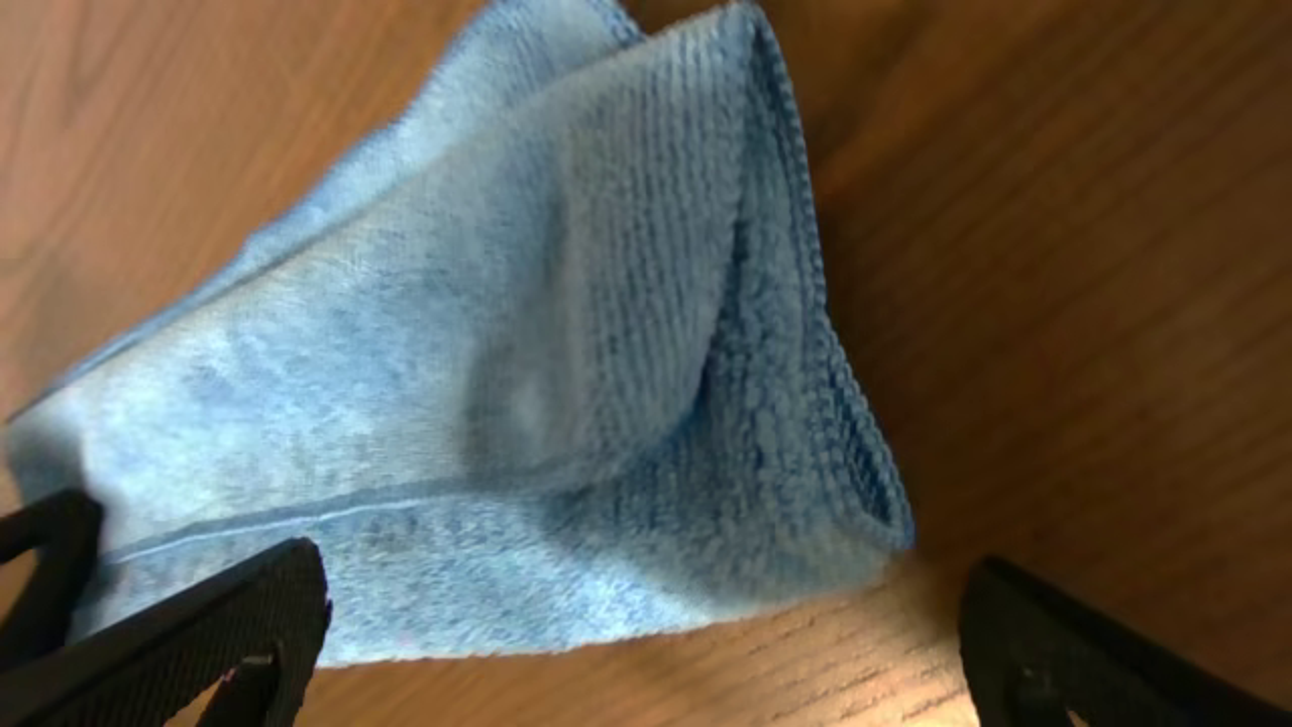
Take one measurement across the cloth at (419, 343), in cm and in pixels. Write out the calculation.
True span ≈ 12.4 cm
Endpoints: (363, 143), (505, 650)
Span in the image = sqrt((505 - 363)^2 + (650 - 143)^2) = 527 px
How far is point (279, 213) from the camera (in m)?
0.186
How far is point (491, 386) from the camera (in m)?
0.133
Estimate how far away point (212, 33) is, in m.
0.207
